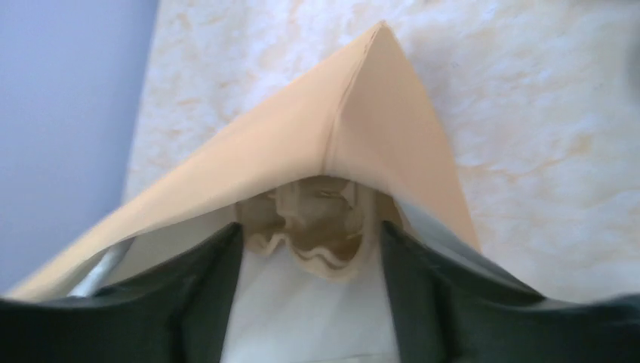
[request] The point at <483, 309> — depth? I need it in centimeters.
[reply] 6.1cm
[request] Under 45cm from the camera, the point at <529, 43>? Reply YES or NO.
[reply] YES
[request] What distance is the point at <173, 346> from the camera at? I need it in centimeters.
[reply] 7.6cm
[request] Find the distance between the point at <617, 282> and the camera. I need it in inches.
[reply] 8.9in
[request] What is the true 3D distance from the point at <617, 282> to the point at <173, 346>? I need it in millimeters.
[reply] 286mm
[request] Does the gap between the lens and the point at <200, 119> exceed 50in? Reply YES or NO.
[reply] NO
